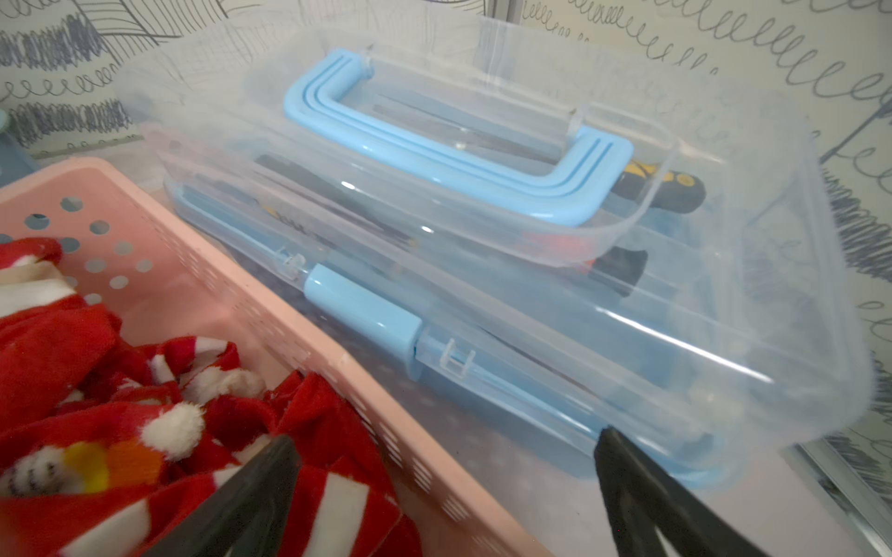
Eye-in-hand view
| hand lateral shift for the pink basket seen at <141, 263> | 17.5 cm to the left. |
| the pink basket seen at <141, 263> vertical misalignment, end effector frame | 1.1 cm up. |
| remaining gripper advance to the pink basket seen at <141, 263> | 9.9 cm. |
